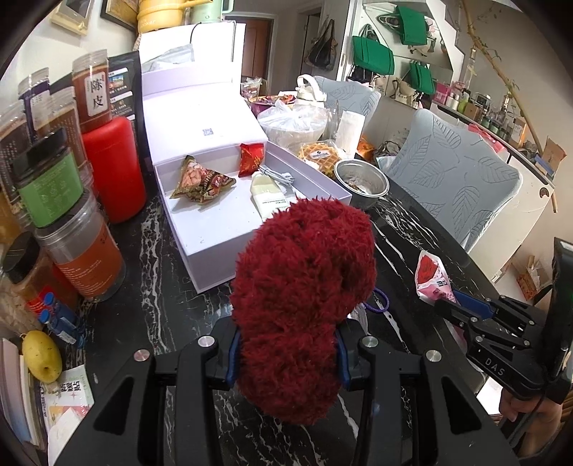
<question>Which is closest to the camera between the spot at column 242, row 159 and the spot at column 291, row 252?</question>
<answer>spot at column 291, row 252</answer>
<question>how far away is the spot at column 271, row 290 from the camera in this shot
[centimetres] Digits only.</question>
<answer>6.8</answer>
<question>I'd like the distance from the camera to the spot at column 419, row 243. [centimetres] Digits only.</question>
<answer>32.2</answer>
